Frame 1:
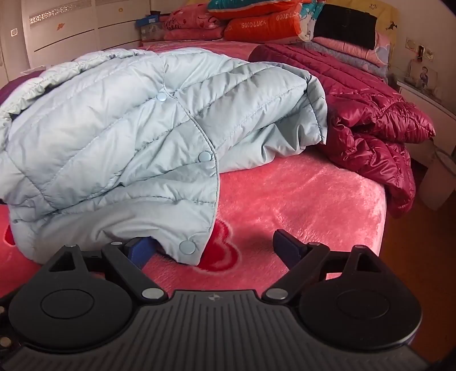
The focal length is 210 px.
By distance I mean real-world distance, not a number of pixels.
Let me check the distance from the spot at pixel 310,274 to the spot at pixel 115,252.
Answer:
8 centimeters
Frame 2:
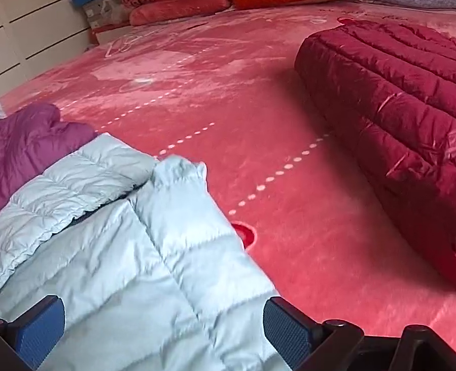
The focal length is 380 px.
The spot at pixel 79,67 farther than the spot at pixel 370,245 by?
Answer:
103 centimeters
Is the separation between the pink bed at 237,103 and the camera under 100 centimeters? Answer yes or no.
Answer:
yes
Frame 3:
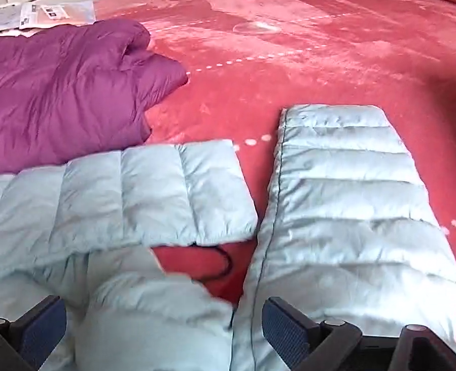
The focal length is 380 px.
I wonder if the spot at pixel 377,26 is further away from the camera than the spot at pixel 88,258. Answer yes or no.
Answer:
yes
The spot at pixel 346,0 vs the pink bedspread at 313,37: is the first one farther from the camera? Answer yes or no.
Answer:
yes
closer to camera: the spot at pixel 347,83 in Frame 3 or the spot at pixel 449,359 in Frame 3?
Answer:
the spot at pixel 449,359 in Frame 3
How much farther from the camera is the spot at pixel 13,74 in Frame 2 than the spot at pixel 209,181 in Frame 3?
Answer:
180 centimeters
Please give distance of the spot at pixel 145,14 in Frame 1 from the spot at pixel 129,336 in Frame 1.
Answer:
284 centimeters
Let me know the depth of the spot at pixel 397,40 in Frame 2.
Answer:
46 centimeters
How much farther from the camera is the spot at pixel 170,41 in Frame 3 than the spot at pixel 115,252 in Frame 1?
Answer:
52 centimeters
